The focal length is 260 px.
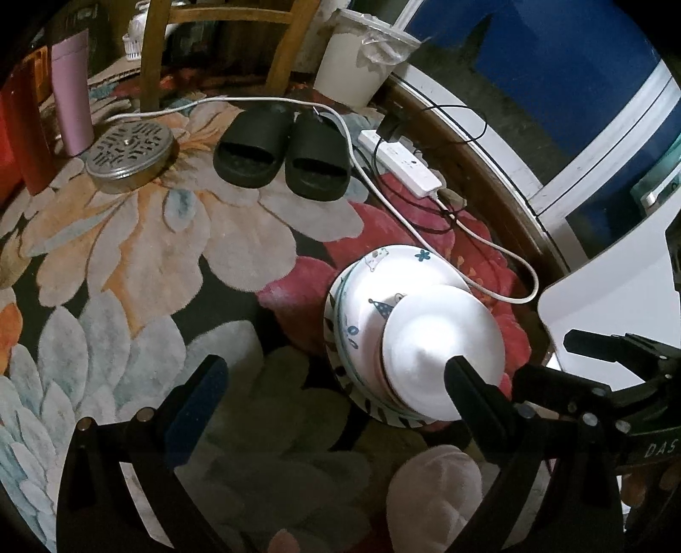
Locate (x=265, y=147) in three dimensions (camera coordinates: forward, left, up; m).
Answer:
(0.303, 0.097, 0.179)

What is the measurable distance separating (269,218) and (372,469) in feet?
1.00

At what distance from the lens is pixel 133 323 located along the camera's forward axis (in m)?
0.19

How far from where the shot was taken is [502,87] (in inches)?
15.29

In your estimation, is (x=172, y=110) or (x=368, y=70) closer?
(x=172, y=110)

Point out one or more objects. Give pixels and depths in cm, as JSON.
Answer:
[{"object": "white bowl", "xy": [439, 340], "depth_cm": 20.6}, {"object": "patterned bowl", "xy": [396, 272], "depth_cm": 29.1}, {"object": "white bin", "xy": [362, 60], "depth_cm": 43.9}]

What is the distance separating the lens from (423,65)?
0.51 meters

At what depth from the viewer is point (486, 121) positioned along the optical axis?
462 millimetres

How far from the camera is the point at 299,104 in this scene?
44.1cm

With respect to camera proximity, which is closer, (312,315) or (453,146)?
(312,315)

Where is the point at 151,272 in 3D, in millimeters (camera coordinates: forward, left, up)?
(220, 194, 12)

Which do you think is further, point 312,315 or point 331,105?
point 331,105

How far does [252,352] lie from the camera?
230mm

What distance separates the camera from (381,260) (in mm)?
277

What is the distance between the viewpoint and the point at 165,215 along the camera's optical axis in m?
0.25

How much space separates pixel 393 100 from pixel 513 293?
58.9 centimetres

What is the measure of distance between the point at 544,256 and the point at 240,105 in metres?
0.71

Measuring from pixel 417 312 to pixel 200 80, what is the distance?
26.13 inches
